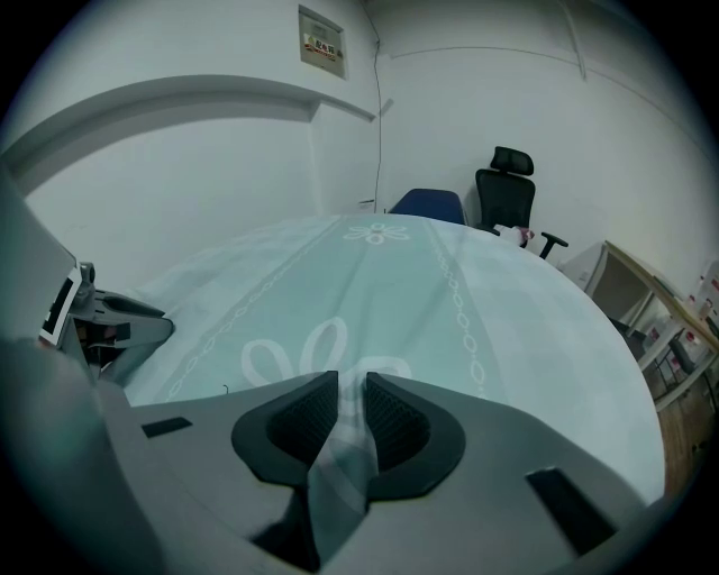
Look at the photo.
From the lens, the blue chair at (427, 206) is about 0.773 m away.
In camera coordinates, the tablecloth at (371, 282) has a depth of 0.215 m.
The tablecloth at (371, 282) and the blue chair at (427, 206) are 0.768 m apart.
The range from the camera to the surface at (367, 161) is 1.271 m.
